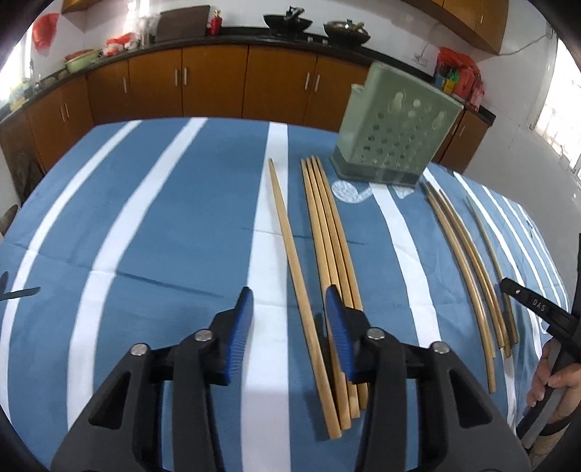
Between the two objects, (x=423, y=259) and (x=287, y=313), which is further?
(x=423, y=259)

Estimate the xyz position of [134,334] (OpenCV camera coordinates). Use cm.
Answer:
(-10.3, 6.5, 11.2)

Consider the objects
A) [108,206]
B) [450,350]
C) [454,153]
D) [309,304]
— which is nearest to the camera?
[450,350]

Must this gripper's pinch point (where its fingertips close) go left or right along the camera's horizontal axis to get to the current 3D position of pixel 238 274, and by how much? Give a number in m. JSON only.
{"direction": "left", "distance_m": 0.037}

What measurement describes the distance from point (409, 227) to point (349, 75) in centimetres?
124.0

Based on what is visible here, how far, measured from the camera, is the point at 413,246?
0.684 ft

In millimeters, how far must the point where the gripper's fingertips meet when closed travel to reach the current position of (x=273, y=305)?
24

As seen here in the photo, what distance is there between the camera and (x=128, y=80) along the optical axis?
0.852 metres

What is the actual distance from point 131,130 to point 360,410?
455mm

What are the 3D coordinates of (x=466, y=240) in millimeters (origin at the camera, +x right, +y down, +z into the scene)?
(236, 7, 230)

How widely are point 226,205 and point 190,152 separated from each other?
4.37 inches

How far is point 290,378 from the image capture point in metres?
0.118

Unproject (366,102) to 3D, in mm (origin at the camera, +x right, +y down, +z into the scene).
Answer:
(77, -134, 187)

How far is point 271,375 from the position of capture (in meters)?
0.117

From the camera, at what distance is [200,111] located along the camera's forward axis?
3.755 feet

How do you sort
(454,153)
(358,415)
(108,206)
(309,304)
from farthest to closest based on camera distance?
(454,153), (108,206), (309,304), (358,415)

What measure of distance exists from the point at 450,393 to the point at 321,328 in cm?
10.6

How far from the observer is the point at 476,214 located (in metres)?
0.291

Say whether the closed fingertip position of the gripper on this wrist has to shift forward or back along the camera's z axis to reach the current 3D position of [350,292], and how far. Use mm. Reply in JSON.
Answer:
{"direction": "forward", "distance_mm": 27}

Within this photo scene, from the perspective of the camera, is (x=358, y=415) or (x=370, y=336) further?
(x=358, y=415)

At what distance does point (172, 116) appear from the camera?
1.133m

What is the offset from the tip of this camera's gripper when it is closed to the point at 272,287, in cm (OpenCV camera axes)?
(-1.2, 0.2, 2.7)

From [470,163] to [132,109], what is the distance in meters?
2.710

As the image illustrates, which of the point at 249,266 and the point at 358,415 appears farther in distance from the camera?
the point at 249,266

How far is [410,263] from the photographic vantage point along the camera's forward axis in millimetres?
193

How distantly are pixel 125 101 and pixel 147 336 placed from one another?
1.589m

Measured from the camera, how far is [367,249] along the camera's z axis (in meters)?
0.195
